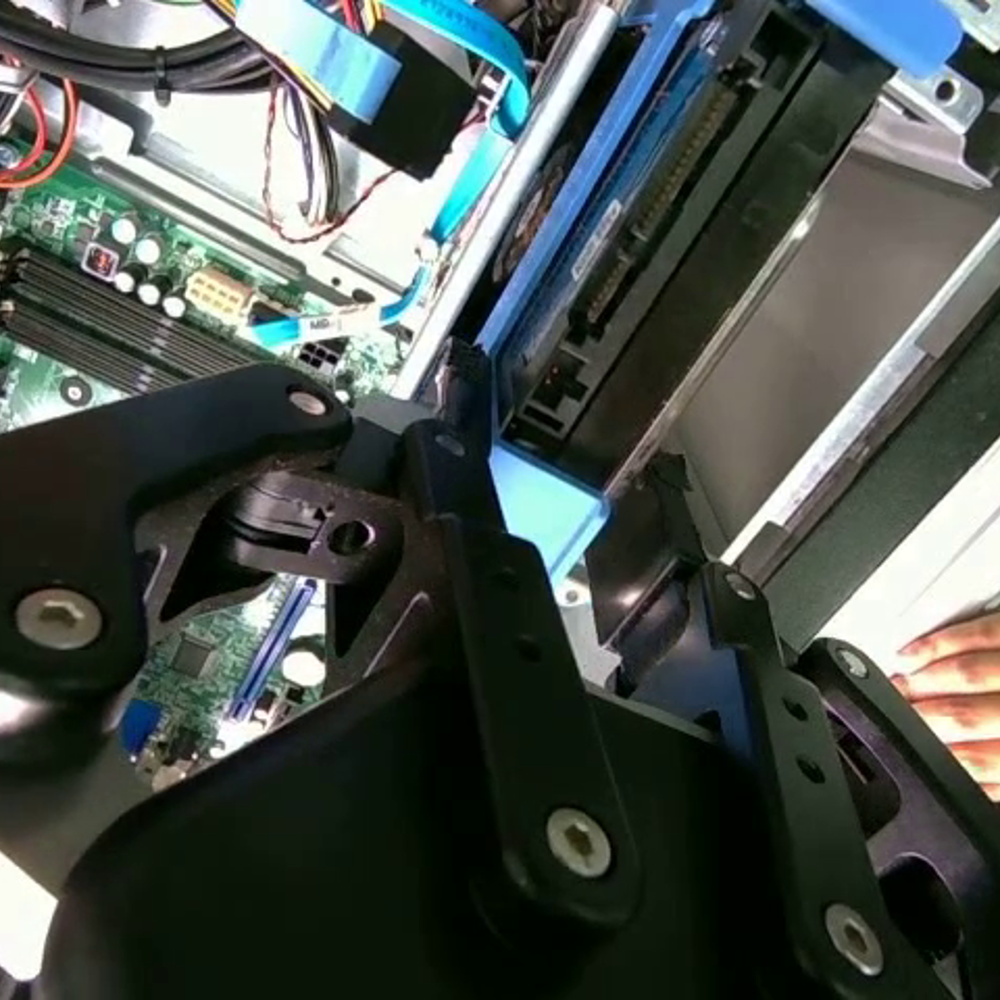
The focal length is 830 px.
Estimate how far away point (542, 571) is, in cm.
9.3
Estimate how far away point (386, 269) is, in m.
0.305
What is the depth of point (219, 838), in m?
0.059
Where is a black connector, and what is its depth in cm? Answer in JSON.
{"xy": [428, 103], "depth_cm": 10.1}
